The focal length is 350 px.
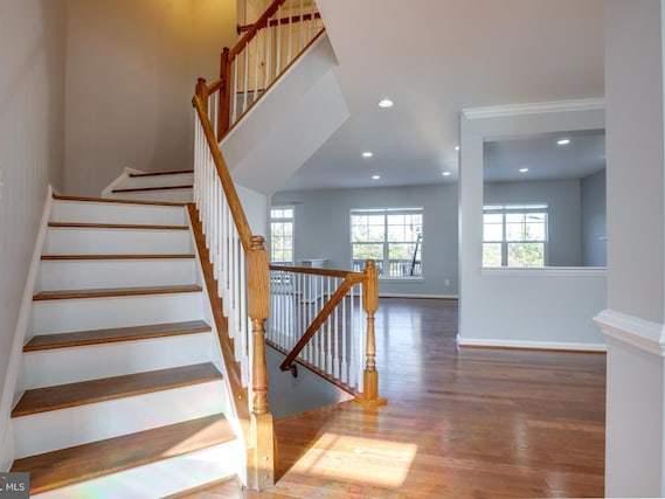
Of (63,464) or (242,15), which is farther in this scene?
(242,15)

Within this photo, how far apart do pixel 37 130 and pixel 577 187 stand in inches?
351

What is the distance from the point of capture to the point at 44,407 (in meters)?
1.39

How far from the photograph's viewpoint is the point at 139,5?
3.88 meters

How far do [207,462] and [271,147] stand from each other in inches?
113

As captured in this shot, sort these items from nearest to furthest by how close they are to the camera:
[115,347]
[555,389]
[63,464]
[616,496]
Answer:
[616,496] → [63,464] → [115,347] → [555,389]

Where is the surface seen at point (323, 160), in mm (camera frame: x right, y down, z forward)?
(-166, -1513, 5923)

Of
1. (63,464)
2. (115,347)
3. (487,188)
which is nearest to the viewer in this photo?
(63,464)

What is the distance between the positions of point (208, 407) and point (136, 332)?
22.2 inches

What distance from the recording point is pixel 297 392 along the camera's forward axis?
150 inches

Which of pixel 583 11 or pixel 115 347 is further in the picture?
pixel 583 11

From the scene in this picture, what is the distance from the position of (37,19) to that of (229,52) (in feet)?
5.35

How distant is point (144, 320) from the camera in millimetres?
2007

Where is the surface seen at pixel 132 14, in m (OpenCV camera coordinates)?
(-2.21, -2.60, 3.79)

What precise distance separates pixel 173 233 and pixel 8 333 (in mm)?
1230

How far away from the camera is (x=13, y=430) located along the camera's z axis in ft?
4.35

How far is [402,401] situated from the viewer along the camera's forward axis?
8.22 feet

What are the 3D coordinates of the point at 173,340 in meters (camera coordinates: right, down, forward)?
(-0.87, 0.49, 1.87)

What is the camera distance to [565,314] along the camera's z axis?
12.5ft

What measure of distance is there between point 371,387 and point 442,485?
0.90m

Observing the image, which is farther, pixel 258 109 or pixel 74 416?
pixel 258 109

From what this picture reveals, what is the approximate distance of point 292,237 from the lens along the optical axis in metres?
9.00

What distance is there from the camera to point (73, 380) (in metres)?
1.64
